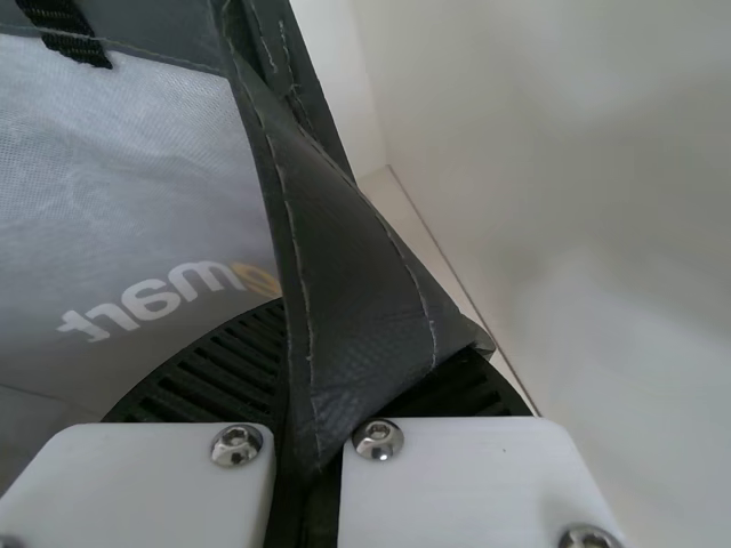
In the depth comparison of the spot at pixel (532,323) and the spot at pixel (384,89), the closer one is the spot at pixel (532,323).
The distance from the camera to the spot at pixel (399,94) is 37 centimetres.
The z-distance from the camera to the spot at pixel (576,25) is 16 centimetres.
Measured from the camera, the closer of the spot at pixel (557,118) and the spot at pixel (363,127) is the spot at pixel (557,118).
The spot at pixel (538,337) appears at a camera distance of 32 centimetres.
